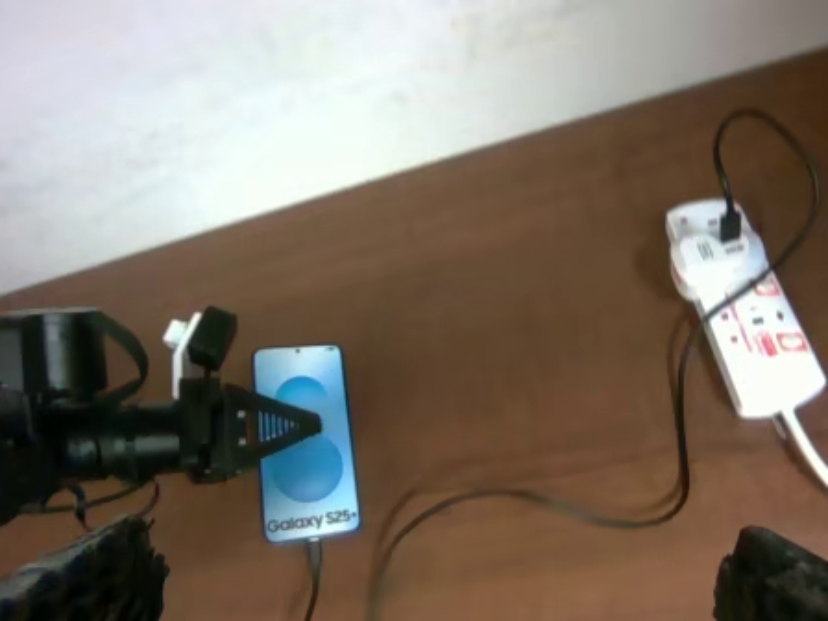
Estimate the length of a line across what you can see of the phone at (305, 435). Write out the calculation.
True size ≈ 15.2 cm
Edge pixels: (299, 347), (312, 537)
Size in pixels = √((312 − 299)² + (537 − 347)²) = 190 px
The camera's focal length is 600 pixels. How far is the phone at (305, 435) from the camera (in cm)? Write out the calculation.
Depth = focal length × true size / size in pixels = 600 × 15.2 / 190 = 48.0 cm
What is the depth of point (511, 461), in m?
0.498
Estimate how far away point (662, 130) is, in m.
0.650
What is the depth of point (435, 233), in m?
0.659
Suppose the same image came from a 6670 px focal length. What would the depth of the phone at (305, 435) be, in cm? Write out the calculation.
Depth = focal length × true size / size in pixels = 6670 × 15.2 / 190 = 533.6 cm
